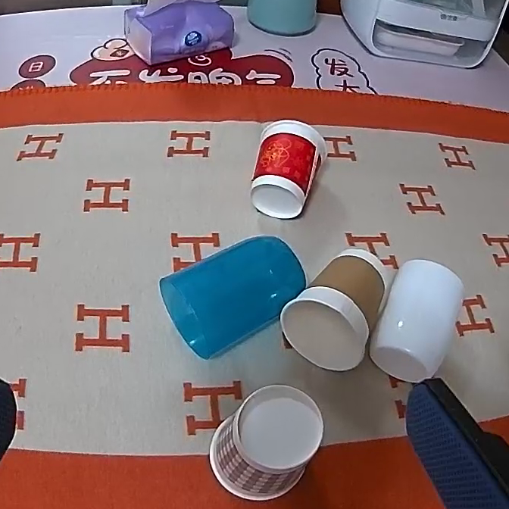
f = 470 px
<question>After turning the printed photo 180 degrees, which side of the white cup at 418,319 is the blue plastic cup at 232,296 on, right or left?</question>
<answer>right</answer>
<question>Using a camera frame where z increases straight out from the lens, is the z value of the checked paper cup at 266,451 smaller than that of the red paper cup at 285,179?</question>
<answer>yes</answer>
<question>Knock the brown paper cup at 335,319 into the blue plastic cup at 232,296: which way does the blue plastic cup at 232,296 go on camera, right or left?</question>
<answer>left</answer>
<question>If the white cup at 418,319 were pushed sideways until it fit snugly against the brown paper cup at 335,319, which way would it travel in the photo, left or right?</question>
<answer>left</answer>
